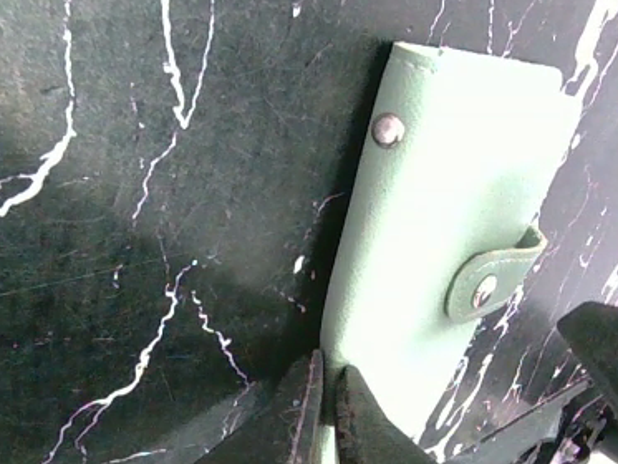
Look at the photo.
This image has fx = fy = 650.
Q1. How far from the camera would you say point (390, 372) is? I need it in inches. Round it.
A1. 6 inches

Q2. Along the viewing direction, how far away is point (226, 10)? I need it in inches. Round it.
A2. 4 inches

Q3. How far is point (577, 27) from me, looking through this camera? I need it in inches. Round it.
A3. 7 inches

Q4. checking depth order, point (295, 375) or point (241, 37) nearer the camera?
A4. point (241, 37)

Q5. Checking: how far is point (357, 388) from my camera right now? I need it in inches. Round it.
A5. 5 inches

